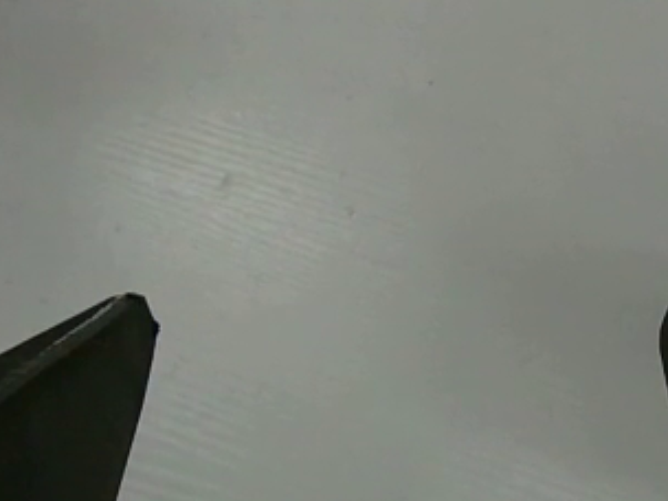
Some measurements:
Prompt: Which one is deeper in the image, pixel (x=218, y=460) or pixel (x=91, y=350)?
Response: Pixel (x=218, y=460).

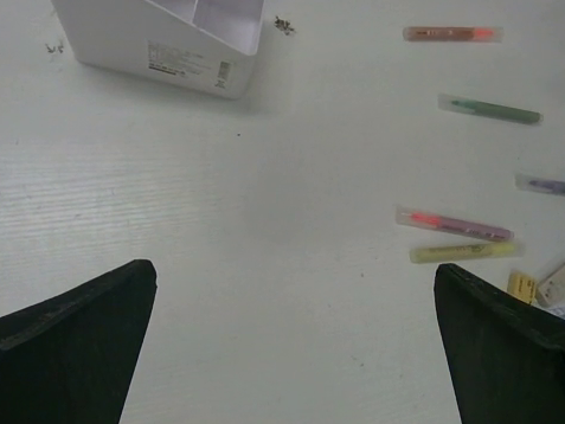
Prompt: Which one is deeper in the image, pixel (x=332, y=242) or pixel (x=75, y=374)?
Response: Pixel (x=332, y=242).

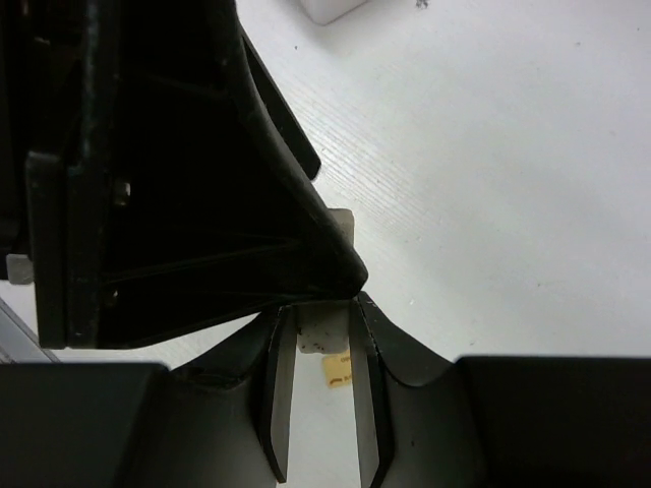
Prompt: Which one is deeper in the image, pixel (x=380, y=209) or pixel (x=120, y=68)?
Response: Pixel (x=380, y=209).

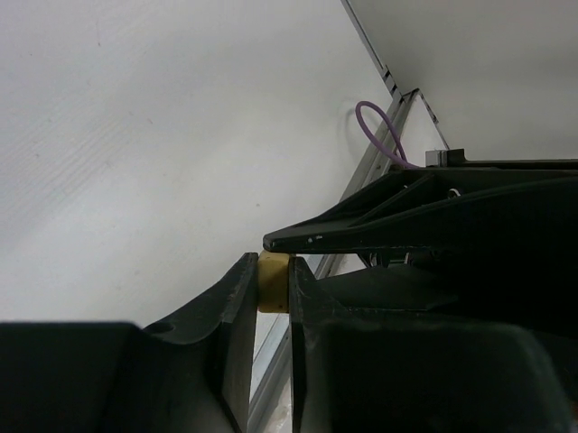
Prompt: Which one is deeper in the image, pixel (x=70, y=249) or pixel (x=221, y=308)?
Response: Pixel (x=70, y=249).

